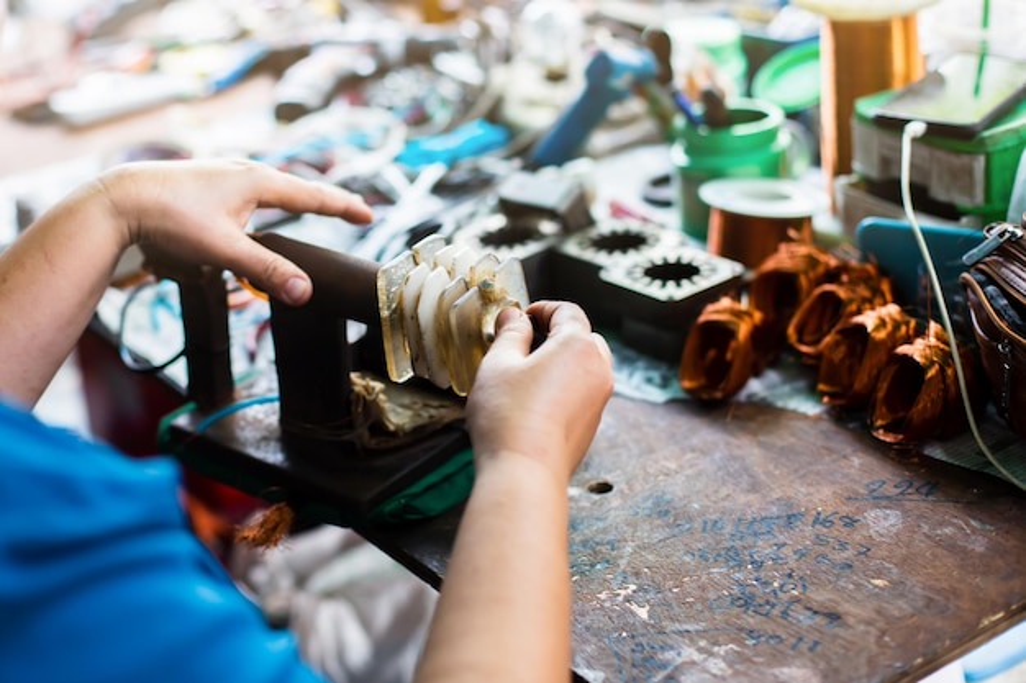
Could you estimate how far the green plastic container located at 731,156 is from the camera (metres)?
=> 1.58 meters from the camera.
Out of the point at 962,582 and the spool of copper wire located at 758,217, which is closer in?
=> Looks like the point at 962,582.
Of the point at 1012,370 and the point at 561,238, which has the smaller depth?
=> The point at 1012,370 is in front.
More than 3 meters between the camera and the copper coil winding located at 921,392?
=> no
